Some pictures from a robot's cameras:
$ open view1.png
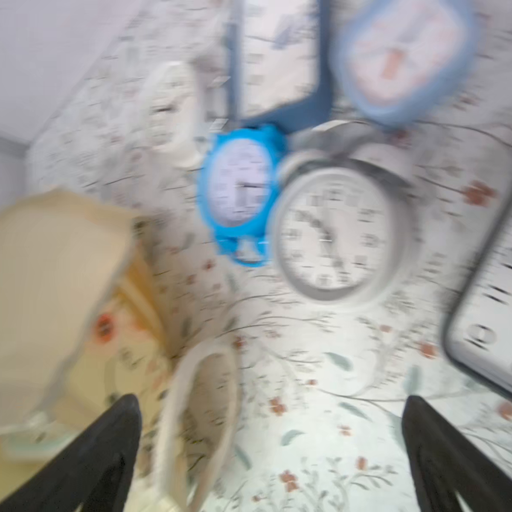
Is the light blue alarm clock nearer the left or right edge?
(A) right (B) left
(A) right
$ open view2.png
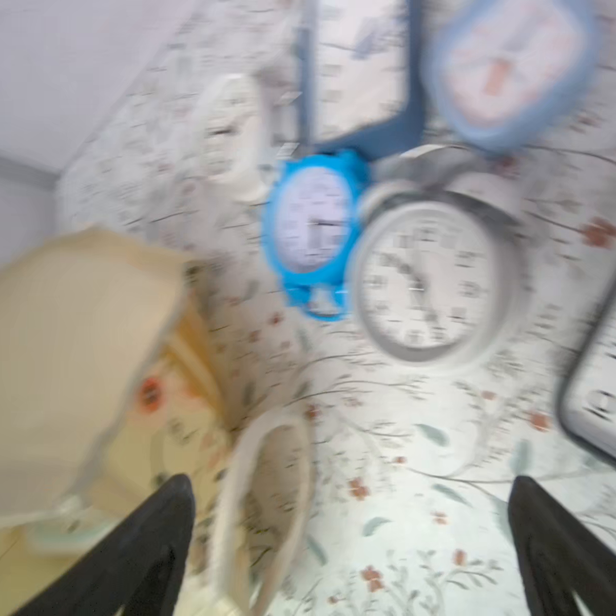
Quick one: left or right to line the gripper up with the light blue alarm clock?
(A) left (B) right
(B) right
